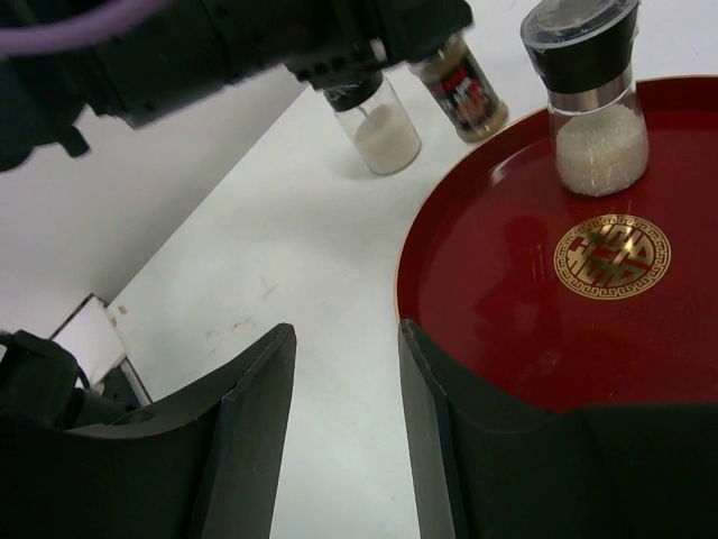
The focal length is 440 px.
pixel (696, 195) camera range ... 29 centimetres
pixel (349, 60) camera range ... 23 centimetres
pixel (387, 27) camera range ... 22 centimetres
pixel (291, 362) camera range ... 13 centimetres
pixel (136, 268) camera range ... 72 centimetres
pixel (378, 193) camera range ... 47 centimetres
